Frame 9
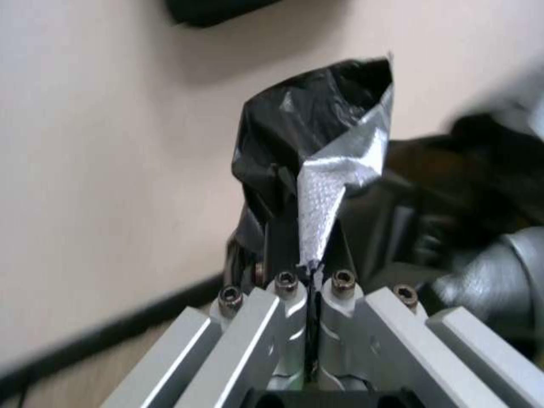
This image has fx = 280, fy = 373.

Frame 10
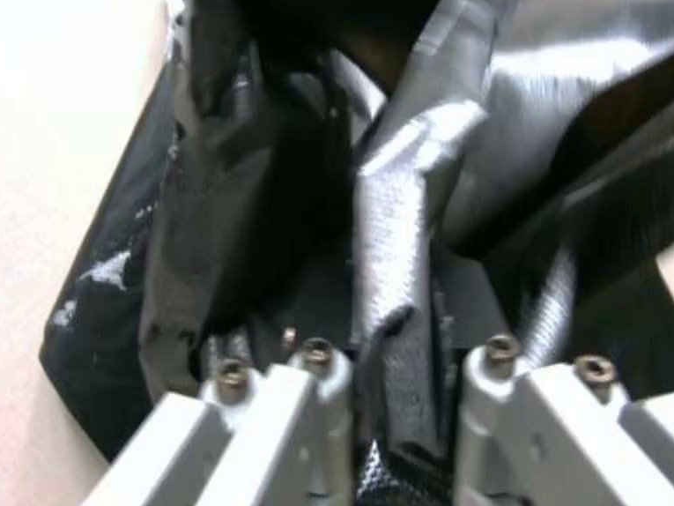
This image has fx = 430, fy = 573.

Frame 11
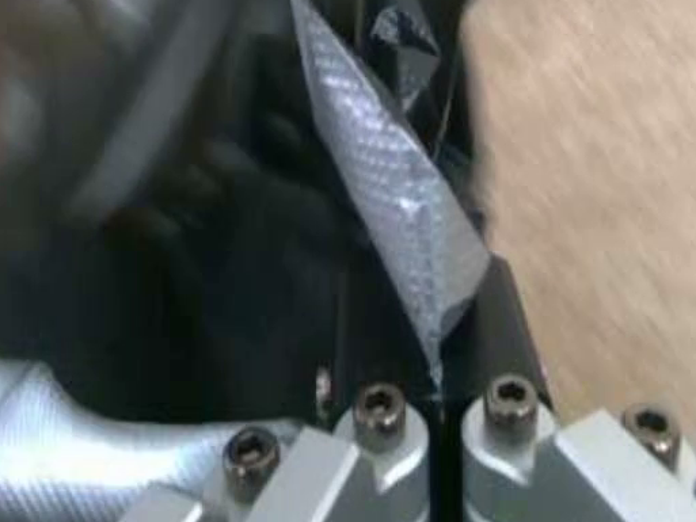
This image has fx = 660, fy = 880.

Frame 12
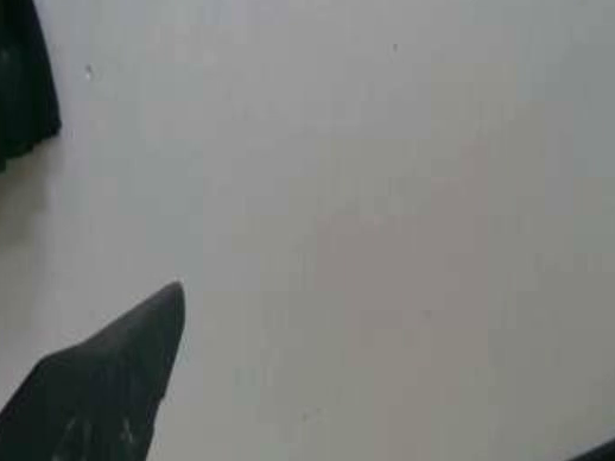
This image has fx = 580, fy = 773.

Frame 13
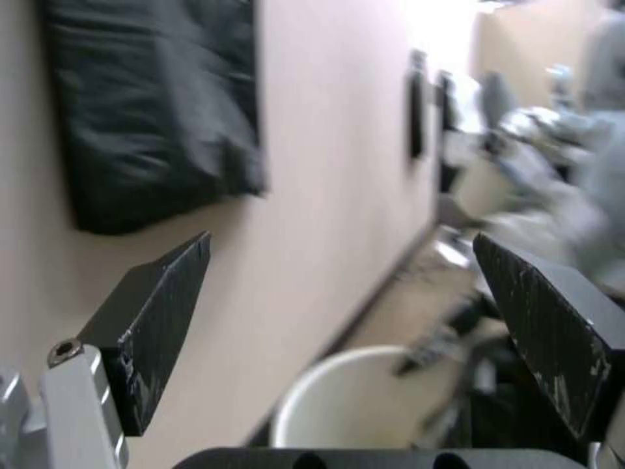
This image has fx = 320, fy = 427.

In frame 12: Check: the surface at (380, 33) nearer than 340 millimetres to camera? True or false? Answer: False
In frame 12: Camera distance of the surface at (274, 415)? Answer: Depth: 541 millimetres.
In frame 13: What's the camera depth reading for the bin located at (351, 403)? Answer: Maybe 371 millimetres.
